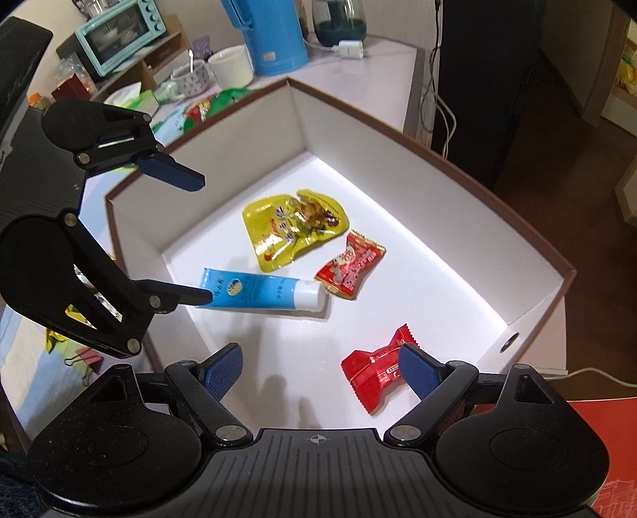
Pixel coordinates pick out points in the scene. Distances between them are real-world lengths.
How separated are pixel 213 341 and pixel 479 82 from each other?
0.961 metres

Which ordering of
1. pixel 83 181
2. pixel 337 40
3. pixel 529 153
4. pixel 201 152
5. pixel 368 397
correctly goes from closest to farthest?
pixel 83 181, pixel 368 397, pixel 201 152, pixel 337 40, pixel 529 153

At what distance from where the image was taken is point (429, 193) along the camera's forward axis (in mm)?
233

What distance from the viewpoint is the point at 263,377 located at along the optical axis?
262 millimetres

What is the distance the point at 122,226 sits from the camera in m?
0.256

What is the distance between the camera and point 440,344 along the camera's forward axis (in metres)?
0.249

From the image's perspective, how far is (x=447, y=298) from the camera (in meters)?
0.267

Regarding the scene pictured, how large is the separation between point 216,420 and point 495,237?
0.701 ft

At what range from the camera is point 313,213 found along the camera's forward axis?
1.012ft

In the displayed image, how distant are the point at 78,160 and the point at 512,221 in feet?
0.883

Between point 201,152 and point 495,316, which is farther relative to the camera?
point 201,152

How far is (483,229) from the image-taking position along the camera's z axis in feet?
0.659

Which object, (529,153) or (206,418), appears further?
(529,153)

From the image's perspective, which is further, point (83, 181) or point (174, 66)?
point (174, 66)

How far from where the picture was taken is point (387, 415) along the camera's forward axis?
0.753 ft

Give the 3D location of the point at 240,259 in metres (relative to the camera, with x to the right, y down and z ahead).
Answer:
(-0.087, -0.019, 0.324)

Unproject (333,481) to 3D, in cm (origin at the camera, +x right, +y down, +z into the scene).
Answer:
(0.3, 3.7, 4.4)

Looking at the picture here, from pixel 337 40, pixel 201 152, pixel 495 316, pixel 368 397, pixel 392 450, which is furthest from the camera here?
pixel 337 40

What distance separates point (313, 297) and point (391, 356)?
8.4 centimetres

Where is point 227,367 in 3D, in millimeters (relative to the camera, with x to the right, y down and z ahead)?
(-37, 37, 112)

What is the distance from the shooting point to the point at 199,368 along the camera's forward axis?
0.096 metres

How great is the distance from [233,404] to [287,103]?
13.28 inches

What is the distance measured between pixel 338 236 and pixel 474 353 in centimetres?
18.3
